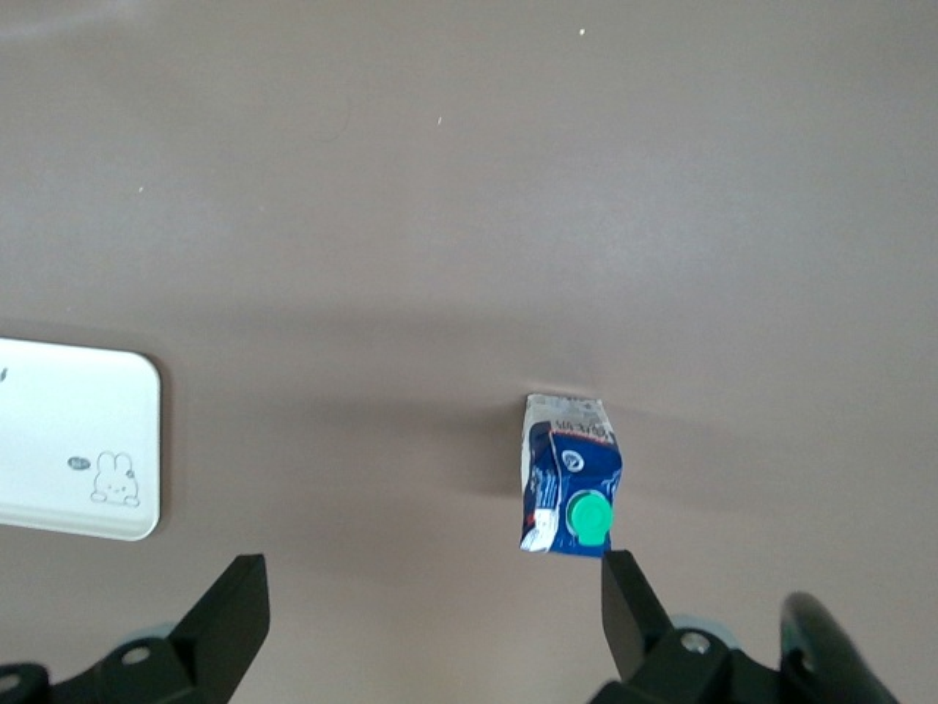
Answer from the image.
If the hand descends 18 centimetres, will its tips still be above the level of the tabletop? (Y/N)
Y
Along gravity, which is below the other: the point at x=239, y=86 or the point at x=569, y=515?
the point at x=239, y=86
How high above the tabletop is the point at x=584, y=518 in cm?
roughly 19.7 centimetres
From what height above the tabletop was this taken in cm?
roughly 57.9 centimetres
